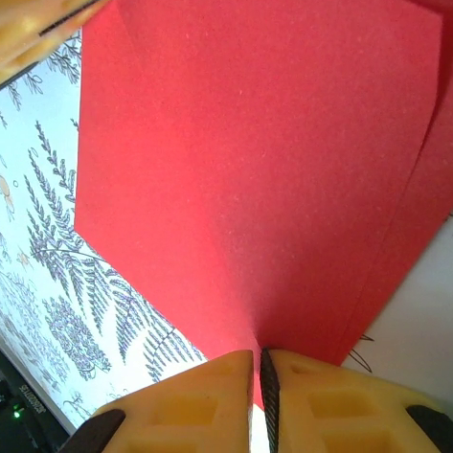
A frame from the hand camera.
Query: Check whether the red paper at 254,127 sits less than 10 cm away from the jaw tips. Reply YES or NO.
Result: YES.
